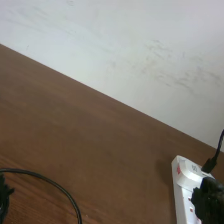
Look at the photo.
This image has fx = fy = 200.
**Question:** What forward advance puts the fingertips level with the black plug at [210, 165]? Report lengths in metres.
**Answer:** 0.224

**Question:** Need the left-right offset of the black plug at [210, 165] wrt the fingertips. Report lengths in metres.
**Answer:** 0.194 to the right

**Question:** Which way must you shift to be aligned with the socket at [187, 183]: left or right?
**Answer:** right

